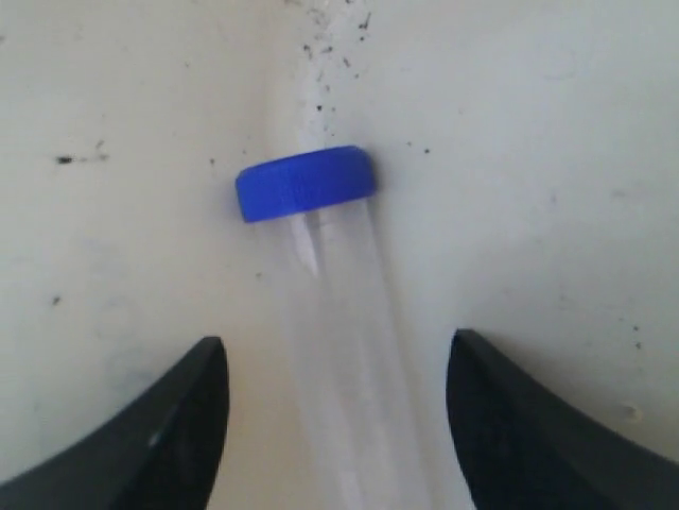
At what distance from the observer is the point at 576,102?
9.2 centimetres

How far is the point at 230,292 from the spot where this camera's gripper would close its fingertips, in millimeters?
31

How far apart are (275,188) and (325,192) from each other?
0.034 ft

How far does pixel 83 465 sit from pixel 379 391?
0.067m

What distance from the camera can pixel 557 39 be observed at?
0.093 metres

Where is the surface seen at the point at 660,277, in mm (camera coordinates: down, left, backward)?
(8, -54, -88)

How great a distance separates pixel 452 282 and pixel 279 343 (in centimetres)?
4.6

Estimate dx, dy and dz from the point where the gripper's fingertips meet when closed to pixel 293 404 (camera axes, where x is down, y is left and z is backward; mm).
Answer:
(11, 11, -10)

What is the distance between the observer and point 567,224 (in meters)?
0.096

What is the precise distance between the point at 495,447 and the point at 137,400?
0.060 meters

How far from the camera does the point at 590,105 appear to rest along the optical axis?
0.298ft

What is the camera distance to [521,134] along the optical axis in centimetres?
9.8

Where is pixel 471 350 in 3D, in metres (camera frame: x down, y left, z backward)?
(0.024, -0.027, -0.104)

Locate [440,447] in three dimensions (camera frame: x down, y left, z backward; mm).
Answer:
(48, -23, -117)

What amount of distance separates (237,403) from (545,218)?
80 millimetres

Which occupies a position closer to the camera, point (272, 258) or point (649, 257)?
point (649, 257)

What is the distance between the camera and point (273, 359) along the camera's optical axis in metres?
0.128

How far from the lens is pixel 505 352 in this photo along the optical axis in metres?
0.106

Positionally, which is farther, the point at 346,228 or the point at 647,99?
the point at 346,228

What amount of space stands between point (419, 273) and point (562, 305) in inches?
1.18

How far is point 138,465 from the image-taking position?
7.0 cm

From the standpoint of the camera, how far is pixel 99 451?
72mm

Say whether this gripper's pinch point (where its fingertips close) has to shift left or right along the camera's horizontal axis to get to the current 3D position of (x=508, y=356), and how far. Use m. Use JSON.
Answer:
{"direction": "right", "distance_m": 0.035}
